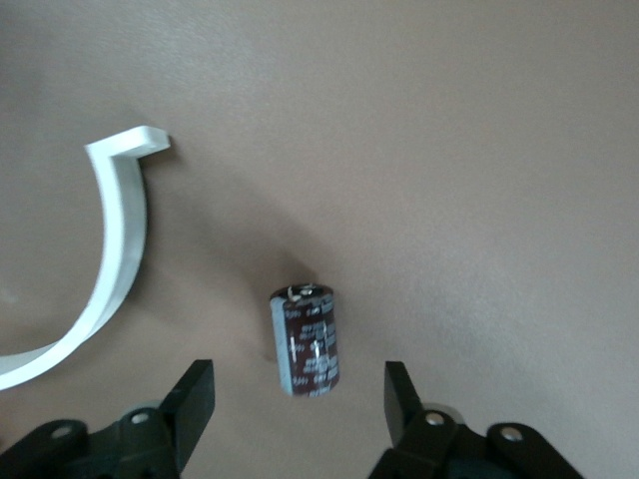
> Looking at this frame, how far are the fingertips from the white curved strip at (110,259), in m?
That's about 0.097 metres.
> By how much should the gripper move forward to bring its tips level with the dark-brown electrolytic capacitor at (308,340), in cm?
The dark-brown electrolytic capacitor at (308,340) is 1.4 centimetres ahead.
